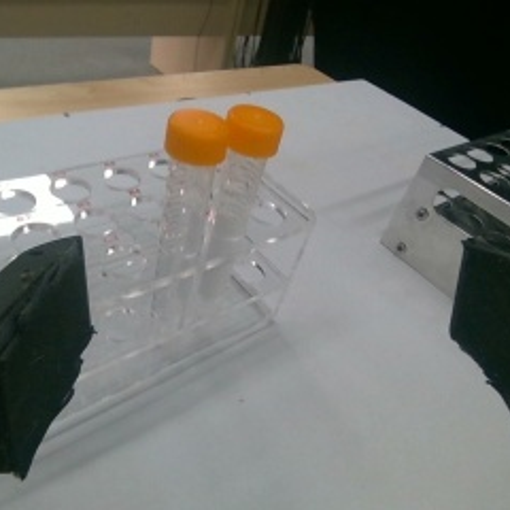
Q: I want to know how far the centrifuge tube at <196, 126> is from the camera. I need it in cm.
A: 14.9 cm
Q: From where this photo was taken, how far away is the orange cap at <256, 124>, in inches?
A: 6.3 in
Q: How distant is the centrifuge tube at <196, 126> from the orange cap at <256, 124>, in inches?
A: 0.9 in
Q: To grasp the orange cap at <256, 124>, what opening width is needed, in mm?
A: 18 mm
